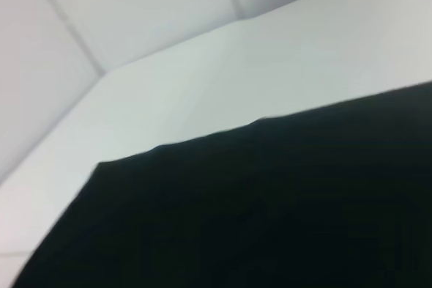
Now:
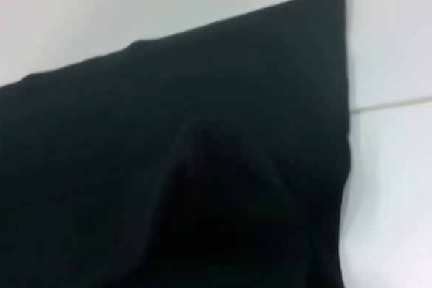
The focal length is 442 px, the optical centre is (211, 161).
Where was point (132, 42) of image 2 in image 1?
[257, 120]
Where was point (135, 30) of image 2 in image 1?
[254, 105]
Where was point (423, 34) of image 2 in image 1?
out of view
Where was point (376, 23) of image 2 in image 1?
out of view
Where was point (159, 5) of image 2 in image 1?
[277, 79]
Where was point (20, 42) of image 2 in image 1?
[143, 113]
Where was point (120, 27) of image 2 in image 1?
[239, 102]
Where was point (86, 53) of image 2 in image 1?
[208, 128]
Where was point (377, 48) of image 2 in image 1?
out of view
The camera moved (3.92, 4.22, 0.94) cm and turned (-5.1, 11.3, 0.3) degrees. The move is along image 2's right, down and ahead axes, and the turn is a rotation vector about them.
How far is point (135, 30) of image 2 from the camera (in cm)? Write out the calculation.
Same point in image 1: (254, 105)
Lens distortion: small
Without the rotation = (254, 105) rotated by (5.1, -11.3, -0.3) degrees = (166, 64)
Parallax in y = 64 - 30 = 34 px
Pixels from centre = 64 - 161 = -97 px
Depth = (focal length · move down - pixels from centre · move ahead) / parallax = (442 · 4.22 - (-97) · 0.94) / 34 = (1865.24 - (-91.18)) / 34 = 1956.42 / 34 = 57.5 cm
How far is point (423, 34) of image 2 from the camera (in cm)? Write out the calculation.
Same point in image 1: out of view, so can't triangulate
Depth by eye ≈ 35.5 cm
